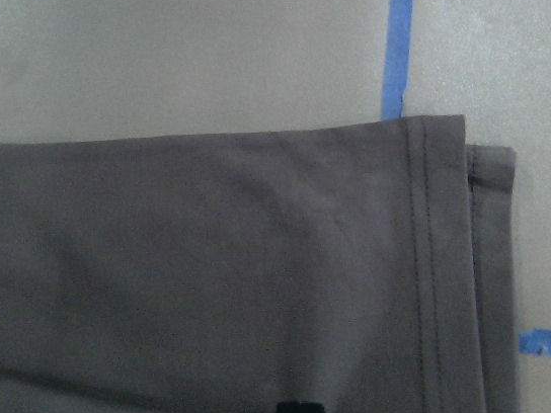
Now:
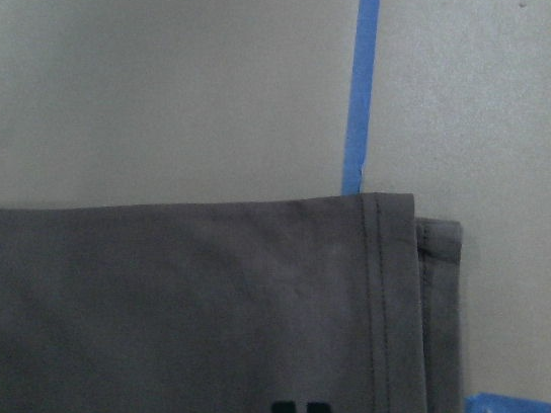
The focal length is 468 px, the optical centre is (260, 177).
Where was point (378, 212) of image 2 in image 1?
[424, 136]
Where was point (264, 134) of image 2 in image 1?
[297, 59]
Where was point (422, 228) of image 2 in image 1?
[471, 154]
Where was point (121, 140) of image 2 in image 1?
[142, 68]
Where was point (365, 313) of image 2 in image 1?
[410, 244]
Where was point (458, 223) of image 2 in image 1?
[510, 148]
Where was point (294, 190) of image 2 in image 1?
[330, 118]
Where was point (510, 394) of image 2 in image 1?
out of view
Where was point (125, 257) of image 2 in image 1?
[148, 190]
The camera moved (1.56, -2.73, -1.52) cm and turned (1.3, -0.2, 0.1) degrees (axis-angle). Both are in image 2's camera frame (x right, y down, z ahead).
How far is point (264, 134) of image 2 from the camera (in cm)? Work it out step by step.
Match in image 1: (297, 59)
Lens distortion: small
Corrected for the turn = (297, 59) rotated by (-1.3, 0.2, -0.1) degrees = (298, 70)
Shift in y = 70 - 134 = -64 px
Pixels from centre = 70 - 177 = -107 px
Depth = (focal length × move down - pixels from centre × move ahead) / shift = (468 × (-2.73) - (-107) × (-1.52)) / (-64) = (-1277.64 - 162.64) / (-64) = -1440.28 / (-64) = 22.5 cm
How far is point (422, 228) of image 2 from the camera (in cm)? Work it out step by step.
Match in image 1: (471, 154)
Lens distortion: small
Corrected for the turn = (471, 154) rotated by (-1.3, 0.2, -0.1) degrees = (473, 164)
Shift in y = 164 - 228 = -64 px
Pixels from centre = 164 - 177 = -13 px
Depth = (focal length × move down - pixels from centre × move ahead) / shift = (468 × (-2.73) - (-13) × (-1.52)) / (-64) = (-1277.64 - 19.76) / (-64) = -1297.4 / (-64) = 20.3 cm
